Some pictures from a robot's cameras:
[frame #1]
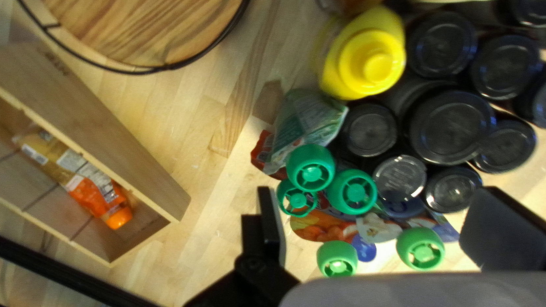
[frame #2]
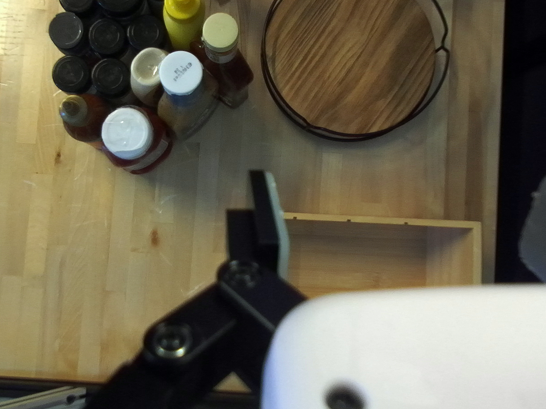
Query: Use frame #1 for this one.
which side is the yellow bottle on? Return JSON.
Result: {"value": "right"}
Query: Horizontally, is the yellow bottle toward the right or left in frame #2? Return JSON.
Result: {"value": "left"}
